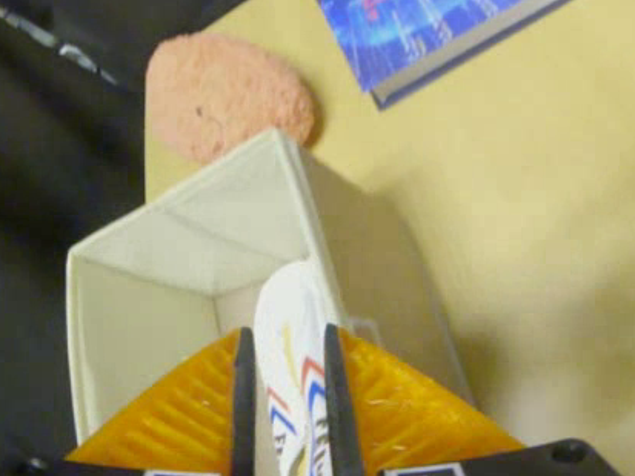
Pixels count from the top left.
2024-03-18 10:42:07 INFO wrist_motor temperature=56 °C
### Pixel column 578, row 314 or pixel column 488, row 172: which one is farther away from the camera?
pixel column 488, row 172

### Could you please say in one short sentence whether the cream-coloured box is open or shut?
The cream-coloured box is open.

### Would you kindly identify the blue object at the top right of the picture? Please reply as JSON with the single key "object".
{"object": "book"}

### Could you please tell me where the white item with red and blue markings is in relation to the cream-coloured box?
Inside the box

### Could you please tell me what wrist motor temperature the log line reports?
56 °C

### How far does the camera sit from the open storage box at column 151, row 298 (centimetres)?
38

